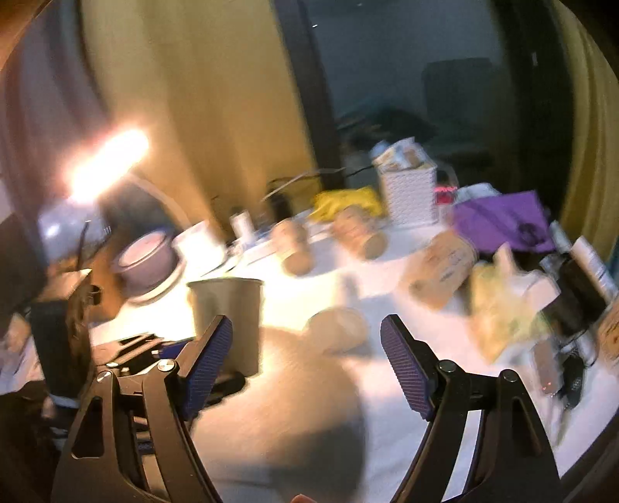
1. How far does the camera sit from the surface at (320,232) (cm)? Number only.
46.5
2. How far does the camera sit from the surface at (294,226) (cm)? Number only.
41.5
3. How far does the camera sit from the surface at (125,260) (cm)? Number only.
42.5
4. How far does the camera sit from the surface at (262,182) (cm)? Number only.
45.5
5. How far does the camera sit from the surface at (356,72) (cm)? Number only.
44.2
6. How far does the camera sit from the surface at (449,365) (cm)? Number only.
6.9
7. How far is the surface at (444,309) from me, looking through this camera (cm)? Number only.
27.1
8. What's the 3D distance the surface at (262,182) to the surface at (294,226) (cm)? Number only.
12.3
